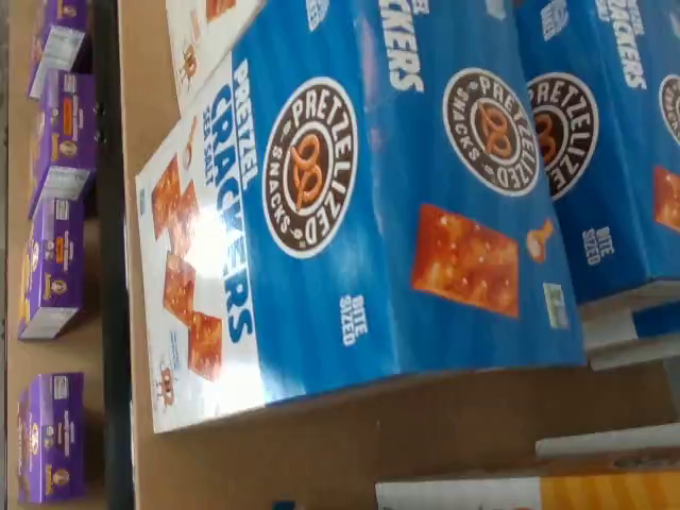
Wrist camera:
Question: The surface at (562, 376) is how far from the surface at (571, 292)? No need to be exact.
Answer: 32 cm.

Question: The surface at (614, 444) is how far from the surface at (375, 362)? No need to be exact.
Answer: 28 cm.

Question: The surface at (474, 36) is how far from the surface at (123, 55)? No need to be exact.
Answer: 26 cm.

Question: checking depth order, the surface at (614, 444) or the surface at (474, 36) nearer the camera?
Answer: The surface at (474, 36).

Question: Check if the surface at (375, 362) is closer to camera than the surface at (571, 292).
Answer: Yes.

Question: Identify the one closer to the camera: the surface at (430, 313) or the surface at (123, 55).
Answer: The surface at (430, 313).

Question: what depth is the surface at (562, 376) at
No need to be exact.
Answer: 49 cm.

